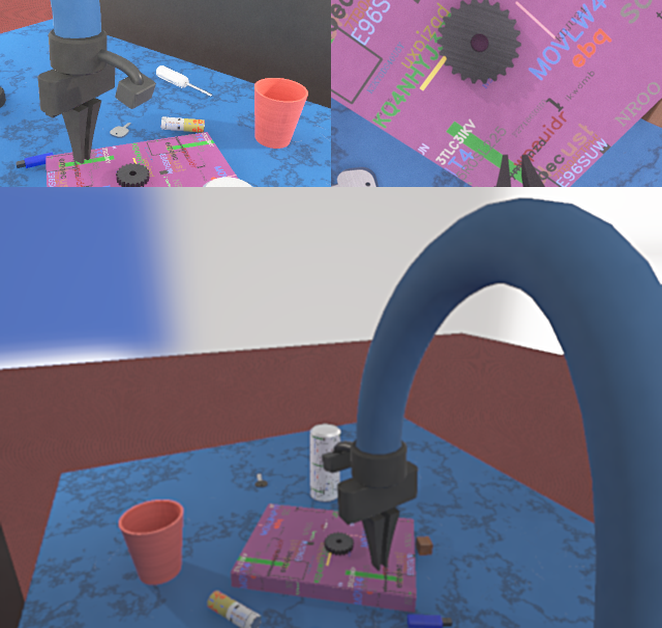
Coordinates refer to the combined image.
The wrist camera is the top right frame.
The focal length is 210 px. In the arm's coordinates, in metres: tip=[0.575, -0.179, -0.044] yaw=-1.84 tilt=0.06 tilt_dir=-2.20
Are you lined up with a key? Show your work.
Key: at (357, 178)
Spot straight below the gripper: (512, 155)
Gap right in the picture ≈ -0.115 m
Gap up in the picture ≈ -0.028 m
Picture right, in the arm's axes = (cos(yaw), sin(yaw)) = (cos(-1.84), sin(-1.84)) = (-0.266, -0.964)
Picture up, in the arm's axes = (-sin(yaw), cos(yaw)) = (0.964, -0.266)
Move = gap right · picture right + gap up · picture up = -0.115 · (-0.266, -0.964) + (-0.028) · (0.964, -0.266) = (0.004, 0.118) m
Goal = tip + move = (0.575, -0.179) + (0.004, 0.118) = (0.579, -0.061) m
Distance to move = √(0.004² + 0.118²) = 0.118 m
Lined up (within 0.02 m)? 0.118 ≥ 0.02, so no
